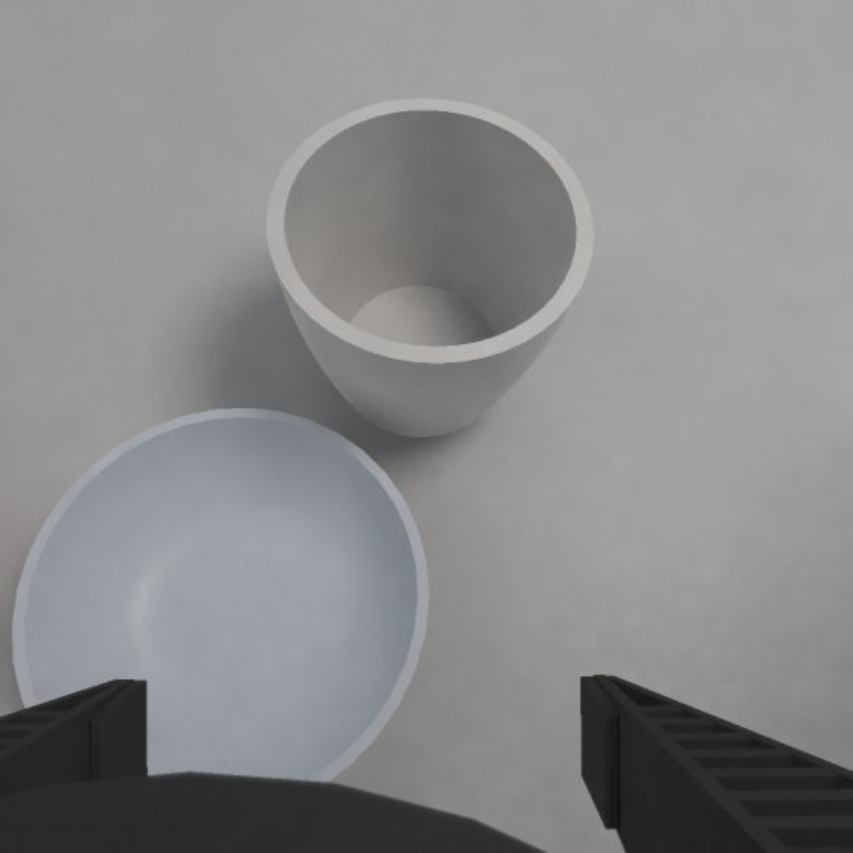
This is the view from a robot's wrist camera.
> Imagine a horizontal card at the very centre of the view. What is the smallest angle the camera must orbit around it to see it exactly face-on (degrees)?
24 deg
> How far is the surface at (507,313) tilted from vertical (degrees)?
13 deg
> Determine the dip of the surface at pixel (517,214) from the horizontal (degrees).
83 deg
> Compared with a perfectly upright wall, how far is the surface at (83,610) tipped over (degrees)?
39 deg
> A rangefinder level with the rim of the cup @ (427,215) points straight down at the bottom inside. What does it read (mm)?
69 millimetres
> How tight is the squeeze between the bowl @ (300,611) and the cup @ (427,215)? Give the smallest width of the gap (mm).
11 millimetres
